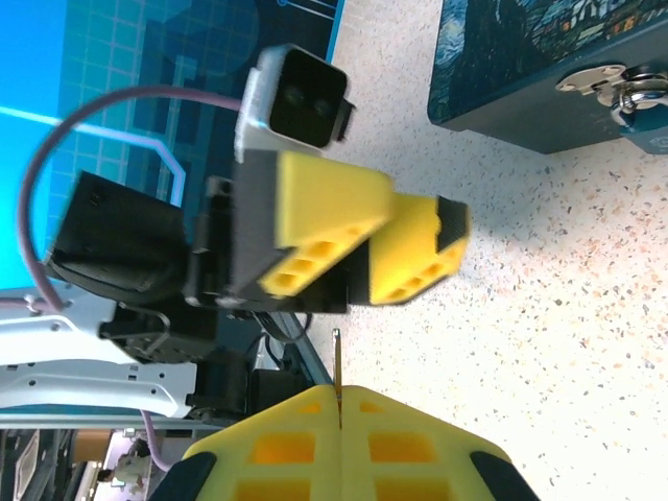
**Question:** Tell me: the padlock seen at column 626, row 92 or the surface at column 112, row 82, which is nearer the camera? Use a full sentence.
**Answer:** The nearer to the camera, of the padlock seen at column 626, row 92 and the surface at column 112, row 82, is the padlock seen at column 626, row 92.

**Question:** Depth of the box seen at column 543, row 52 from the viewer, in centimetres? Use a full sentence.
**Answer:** Seen from the camera, the box seen at column 543, row 52 lies at a depth of 14.4 centimetres.

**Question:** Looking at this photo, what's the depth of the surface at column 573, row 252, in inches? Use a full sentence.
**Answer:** Relative to the camera, the surface at column 573, row 252 sits at a depth of 8.1 inches.

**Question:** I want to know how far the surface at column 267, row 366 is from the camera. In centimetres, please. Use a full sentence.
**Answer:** Along the camera's viewing axis, the surface at column 267, row 366 is 74.2 centimetres out.

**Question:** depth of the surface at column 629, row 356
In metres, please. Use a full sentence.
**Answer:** The depth of the surface at column 629, row 356 is 0.172 metres.

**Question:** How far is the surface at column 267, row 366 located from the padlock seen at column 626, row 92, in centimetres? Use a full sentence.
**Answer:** The distance from the surface at column 267, row 366 to the padlock seen at column 626, row 92 is 69.1 centimetres.

